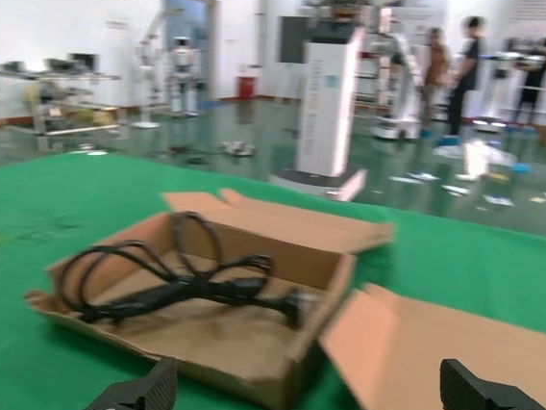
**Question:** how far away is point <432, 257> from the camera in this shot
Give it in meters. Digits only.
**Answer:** 0.52

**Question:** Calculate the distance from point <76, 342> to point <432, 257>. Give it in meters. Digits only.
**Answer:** 0.44

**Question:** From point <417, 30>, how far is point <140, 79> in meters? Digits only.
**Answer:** 4.33

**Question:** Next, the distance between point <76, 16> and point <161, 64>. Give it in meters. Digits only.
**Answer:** 1.35

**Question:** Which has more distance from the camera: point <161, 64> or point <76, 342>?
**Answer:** point <161, 64>

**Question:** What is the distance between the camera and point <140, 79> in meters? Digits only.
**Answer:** 5.59

